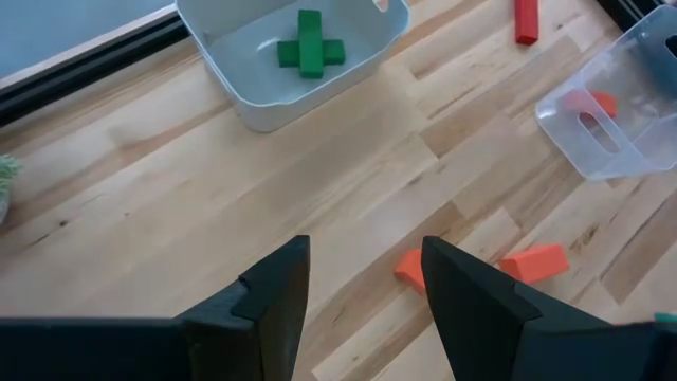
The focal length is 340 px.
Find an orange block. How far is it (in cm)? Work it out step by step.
Location: (536, 264)
Endpoints: (529, 250), (538, 279)
Size in pixels = √((538 - 529)² + (279 - 250)²) = 30 px
True size ≈ 3.1 cm
Depth = focal length × true size / size in pixels = 340 × 3.1 / 30 = 35.1 cm
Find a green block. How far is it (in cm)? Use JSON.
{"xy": [311, 64], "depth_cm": 36.4}
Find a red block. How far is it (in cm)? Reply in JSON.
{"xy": [525, 40], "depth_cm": 45.5}
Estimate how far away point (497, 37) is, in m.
0.455
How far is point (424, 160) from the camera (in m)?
0.395
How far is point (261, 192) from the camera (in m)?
0.353
